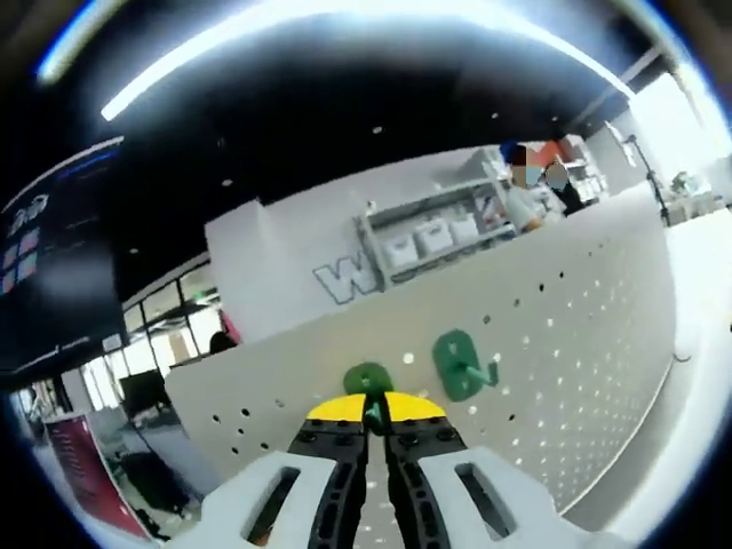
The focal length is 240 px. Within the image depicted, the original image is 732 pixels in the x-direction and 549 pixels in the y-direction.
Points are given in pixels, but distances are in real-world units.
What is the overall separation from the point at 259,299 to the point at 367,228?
4.312 feet

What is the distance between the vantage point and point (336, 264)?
2.585 meters

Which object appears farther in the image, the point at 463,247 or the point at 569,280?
the point at 463,247

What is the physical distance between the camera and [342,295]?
2564 millimetres

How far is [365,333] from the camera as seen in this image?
12.4 cm

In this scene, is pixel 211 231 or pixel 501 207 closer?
pixel 211 231

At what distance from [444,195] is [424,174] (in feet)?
1.859

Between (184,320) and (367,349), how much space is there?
3.871 m

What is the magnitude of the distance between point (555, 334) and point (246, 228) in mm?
2772

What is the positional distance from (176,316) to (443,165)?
14.127 feet

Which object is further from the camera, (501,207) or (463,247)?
(501,207)

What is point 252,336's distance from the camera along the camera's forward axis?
2.242 m

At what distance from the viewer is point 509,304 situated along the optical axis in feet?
0.434

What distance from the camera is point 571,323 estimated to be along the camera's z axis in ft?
0.446

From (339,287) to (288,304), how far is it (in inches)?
22.14

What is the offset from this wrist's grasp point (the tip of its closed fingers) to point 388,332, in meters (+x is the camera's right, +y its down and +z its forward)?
(0.012, -0.023, 0.001)

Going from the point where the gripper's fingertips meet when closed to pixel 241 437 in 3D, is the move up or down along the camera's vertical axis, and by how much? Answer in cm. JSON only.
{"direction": "down", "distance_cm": 4.8}

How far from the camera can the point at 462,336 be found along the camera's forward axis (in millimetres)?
128

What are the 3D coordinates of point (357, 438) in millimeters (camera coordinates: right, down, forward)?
(-5, 53, 69)

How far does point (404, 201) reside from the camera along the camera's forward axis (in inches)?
84.65

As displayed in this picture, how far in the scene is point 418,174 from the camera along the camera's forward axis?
2.682 metres

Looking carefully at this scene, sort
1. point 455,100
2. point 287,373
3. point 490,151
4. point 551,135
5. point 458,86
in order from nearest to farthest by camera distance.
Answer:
point 287,373
point 458,86
point 455,100
point 490,151
point 551,135

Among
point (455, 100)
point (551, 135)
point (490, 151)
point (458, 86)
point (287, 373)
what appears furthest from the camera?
point (551, 135)

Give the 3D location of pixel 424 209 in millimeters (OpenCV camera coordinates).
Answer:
(581, -760, 2510)

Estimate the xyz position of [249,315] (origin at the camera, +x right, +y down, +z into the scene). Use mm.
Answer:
(-1246, 358, 2266)

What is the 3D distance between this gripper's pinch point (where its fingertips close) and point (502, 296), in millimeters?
92

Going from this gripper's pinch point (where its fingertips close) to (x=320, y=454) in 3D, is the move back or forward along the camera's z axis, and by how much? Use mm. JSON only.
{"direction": "back", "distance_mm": 66}
